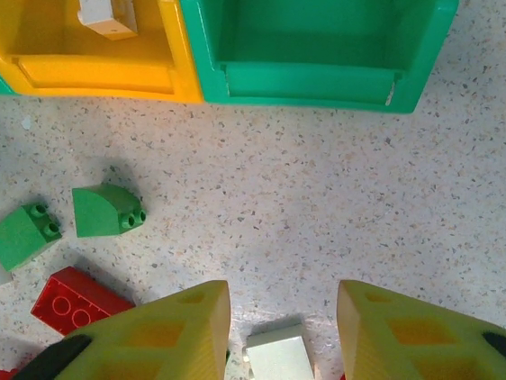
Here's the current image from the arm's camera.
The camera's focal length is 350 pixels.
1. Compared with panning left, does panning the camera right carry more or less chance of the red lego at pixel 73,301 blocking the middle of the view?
less
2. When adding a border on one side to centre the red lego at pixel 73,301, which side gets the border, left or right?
left
